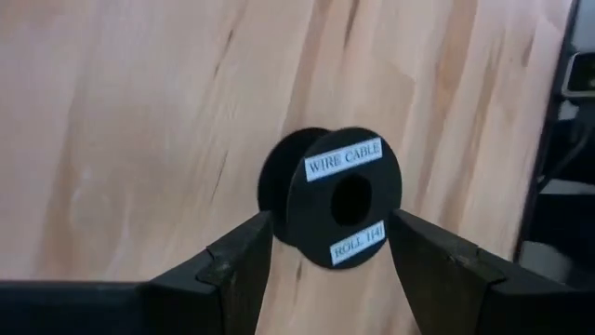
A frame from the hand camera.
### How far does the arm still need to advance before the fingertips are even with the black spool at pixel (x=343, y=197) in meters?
0.038 m

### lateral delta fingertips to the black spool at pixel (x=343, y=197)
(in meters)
0.011 m right

